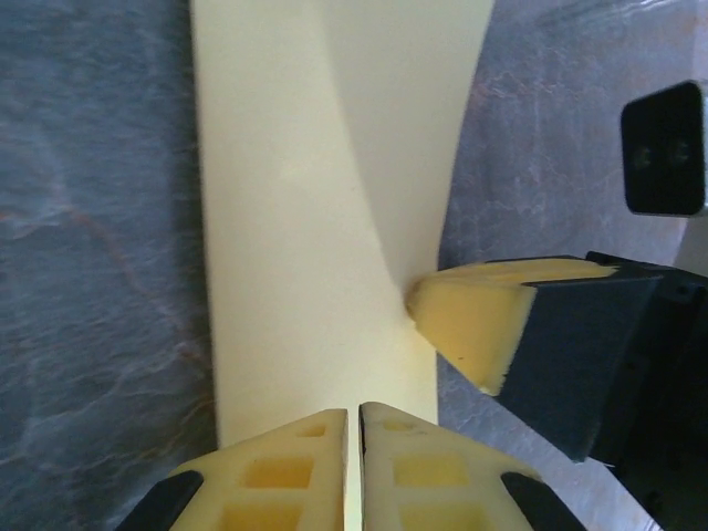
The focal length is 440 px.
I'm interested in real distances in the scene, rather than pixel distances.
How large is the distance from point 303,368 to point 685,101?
144mm

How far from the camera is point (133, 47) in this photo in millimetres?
83

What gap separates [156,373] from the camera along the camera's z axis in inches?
3.55

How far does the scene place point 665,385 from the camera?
5.08 inches

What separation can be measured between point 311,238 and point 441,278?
0.05 m

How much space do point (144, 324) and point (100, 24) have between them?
0.187 feet

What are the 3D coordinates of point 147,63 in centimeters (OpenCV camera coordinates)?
(-4.0, -4.0, 8.5)

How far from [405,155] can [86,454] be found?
4.63 inches

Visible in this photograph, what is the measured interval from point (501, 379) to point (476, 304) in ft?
0.07

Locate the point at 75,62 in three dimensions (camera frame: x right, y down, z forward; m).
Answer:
(-0.049, -0.036, 0.077)

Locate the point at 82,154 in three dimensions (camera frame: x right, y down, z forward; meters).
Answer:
(-0.048, -0.020, 0.078)

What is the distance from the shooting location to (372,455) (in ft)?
0.23

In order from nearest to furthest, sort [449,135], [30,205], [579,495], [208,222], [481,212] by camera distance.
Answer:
[30,205], [208,222], [449,135], [481,212], [579,495]

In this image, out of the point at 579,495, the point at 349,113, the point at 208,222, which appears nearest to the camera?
the point at 208,222

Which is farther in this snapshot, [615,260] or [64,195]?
[615,260]

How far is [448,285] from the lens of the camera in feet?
0.45

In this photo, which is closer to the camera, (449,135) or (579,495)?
(449,135)

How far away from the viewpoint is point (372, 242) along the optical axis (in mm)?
136

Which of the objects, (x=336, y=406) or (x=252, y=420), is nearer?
(x=252, y=420)

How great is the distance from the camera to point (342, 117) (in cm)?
12.3

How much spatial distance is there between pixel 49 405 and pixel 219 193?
5.3cm

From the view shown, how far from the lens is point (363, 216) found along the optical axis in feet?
0.43

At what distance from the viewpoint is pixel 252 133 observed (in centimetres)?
10.3
